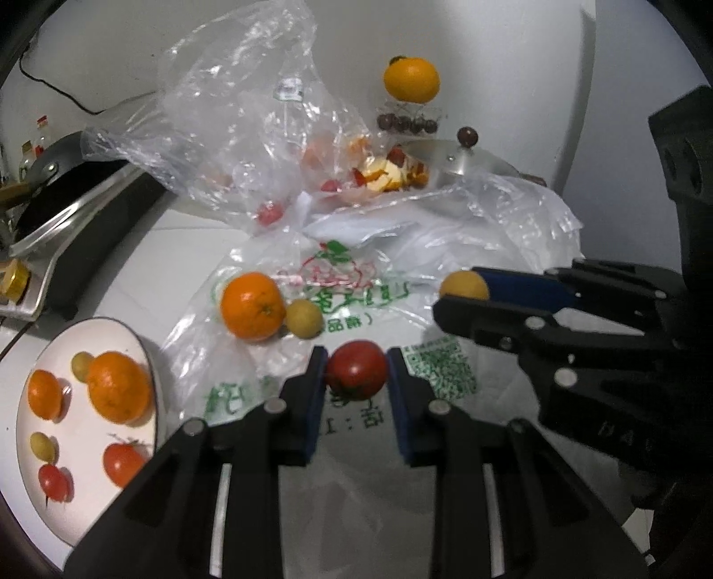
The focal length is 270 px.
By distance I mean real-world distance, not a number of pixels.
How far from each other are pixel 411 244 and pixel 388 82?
0.352 m

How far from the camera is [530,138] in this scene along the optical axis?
1.779ft

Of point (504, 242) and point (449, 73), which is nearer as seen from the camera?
point (504, 242)

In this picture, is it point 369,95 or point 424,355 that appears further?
point 369,95

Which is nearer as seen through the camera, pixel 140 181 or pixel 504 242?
pixel 504 242

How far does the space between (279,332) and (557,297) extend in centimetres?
17.3

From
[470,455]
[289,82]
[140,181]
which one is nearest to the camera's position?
[470,455]

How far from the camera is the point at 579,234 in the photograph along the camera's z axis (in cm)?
14.4

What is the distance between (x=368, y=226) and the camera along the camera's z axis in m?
0.200

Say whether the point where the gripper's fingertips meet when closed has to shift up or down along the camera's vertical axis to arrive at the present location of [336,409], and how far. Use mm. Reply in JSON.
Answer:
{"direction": "down", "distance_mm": 37}

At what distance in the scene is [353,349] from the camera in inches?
4.39

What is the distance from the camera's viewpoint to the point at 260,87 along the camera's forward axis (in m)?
0.213

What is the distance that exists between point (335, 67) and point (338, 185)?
338 millimetres

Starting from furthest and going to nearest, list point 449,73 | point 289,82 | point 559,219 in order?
point 449,73
point 289,82
point 559,219

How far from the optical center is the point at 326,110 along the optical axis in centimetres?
25.9

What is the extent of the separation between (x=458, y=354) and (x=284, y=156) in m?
0.238

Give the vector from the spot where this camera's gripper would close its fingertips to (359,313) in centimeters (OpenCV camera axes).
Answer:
(0.4, -1.5, 7.5)

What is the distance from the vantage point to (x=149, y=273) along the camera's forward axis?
0.227 meters

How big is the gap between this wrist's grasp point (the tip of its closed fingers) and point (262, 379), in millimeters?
70

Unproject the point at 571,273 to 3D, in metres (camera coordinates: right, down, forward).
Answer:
(0.107, -0.007, 0.103)

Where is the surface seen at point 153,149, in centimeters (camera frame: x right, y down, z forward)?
(-25.8, -17.8, 24.6)

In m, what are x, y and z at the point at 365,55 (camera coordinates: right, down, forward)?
(0.020, -0.458, 0.393)

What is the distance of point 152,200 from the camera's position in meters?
0.328

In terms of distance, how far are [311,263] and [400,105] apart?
15.33 inches

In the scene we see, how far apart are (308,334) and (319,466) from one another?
0.087m

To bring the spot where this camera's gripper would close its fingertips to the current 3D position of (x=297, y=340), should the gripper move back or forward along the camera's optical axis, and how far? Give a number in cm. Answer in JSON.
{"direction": "forward", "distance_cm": 5.4}

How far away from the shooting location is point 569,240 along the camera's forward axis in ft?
0.483
